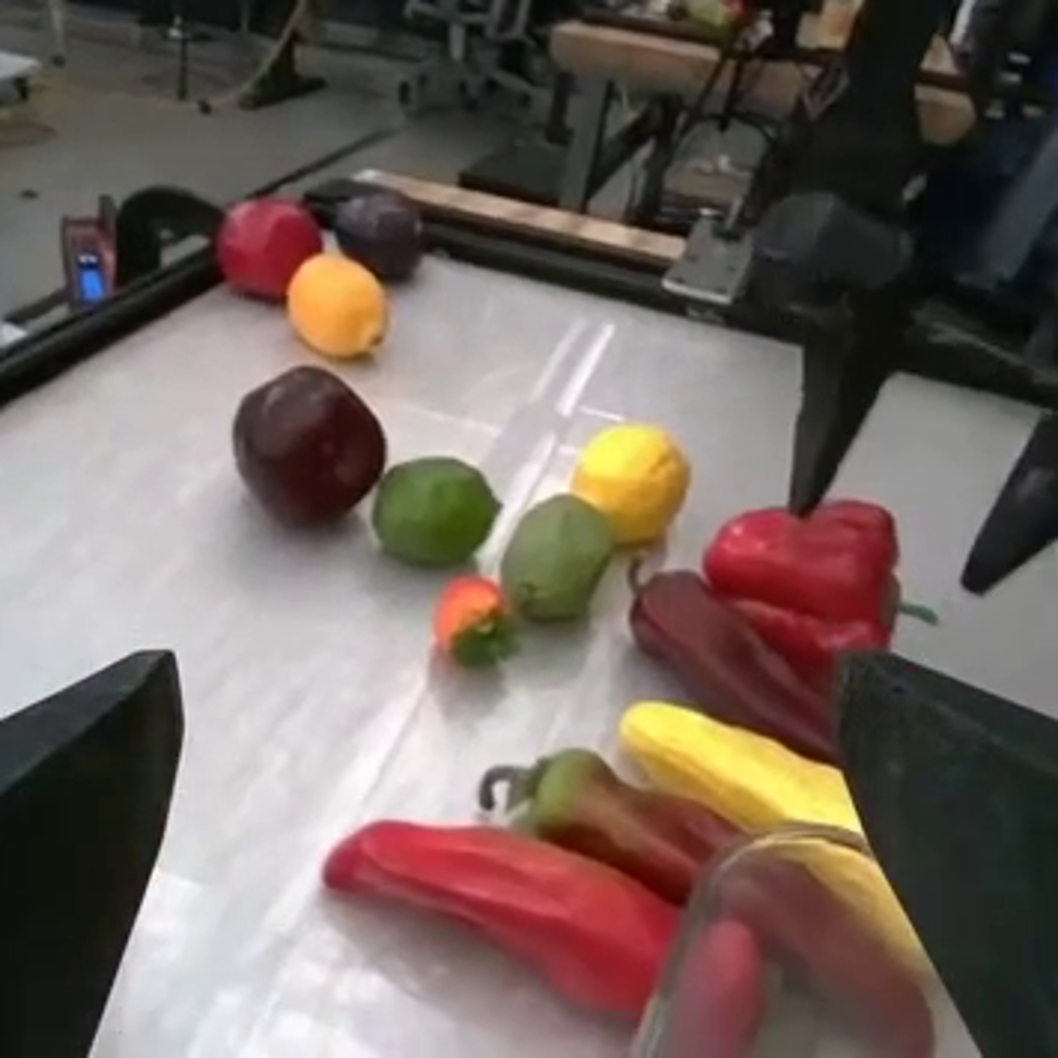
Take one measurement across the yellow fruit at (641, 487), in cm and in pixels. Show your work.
Physical size ≈ 5.4 cm
Opposite edges: (596, 436), (673, 523)
Size in the image = √((673 − 596)² + (523 − 436)²) = 116 px
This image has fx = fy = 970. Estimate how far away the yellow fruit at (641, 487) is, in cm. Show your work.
Depth = focal length × physical size / size in the image = 970 × 5.4 / 116 = 45.2 cm
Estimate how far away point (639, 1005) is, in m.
0.25
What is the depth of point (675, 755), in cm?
32.4
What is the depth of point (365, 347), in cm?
57.3
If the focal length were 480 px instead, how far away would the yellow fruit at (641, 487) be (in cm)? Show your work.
Depth = focal length × physical size / size in the image = 480 × 5.4 / 116 = 22.3 cm
